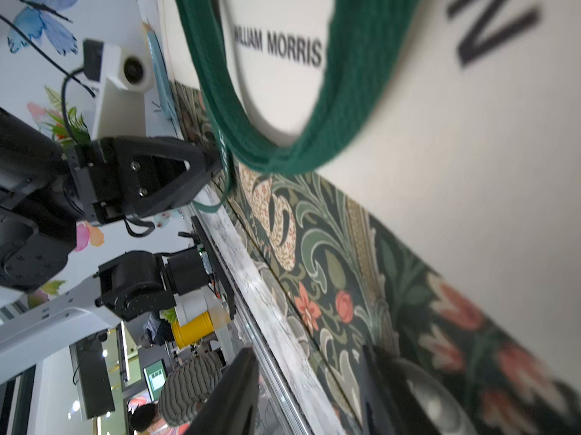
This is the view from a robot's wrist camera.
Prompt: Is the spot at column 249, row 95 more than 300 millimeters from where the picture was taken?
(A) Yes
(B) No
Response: (B) No

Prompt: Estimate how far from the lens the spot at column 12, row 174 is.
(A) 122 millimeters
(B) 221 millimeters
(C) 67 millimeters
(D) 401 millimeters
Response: (B) 221 millimeters

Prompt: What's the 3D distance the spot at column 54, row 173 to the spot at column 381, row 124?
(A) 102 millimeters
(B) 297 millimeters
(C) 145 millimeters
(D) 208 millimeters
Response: (B) 297 millimeters

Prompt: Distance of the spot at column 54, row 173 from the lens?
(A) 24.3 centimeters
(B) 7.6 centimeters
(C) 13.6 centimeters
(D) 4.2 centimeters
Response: (A) 24.3 centimeters

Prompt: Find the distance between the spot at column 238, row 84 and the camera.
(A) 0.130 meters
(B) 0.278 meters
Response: (A) 0.130 meters

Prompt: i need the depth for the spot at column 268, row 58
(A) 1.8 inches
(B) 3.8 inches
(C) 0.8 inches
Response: (B) 3.8 inches

